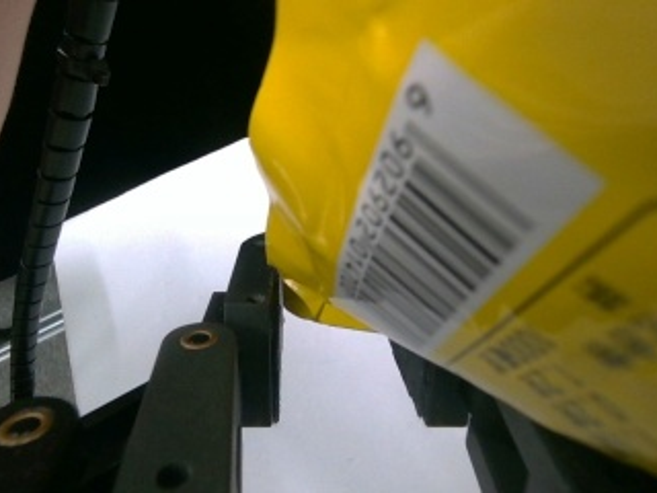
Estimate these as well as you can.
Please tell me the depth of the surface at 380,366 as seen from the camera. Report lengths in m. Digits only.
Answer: 0.234
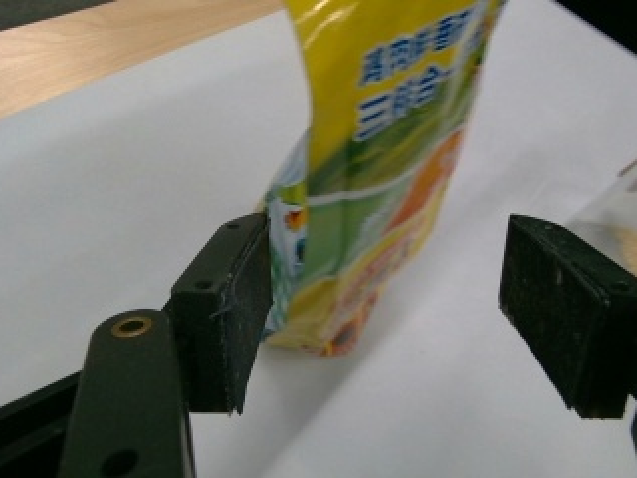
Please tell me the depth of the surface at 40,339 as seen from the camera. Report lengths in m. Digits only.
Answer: 0.189
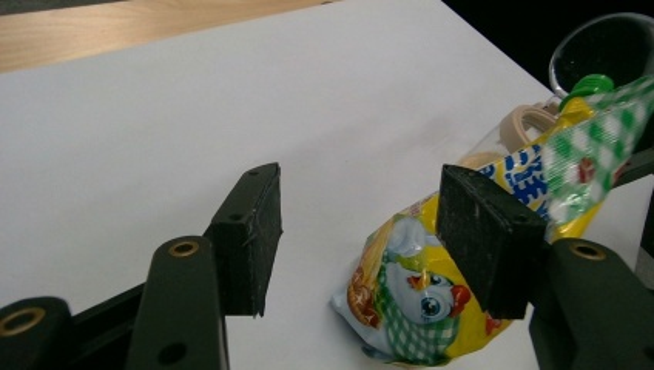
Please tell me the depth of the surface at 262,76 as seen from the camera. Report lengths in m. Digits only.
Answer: 0.346
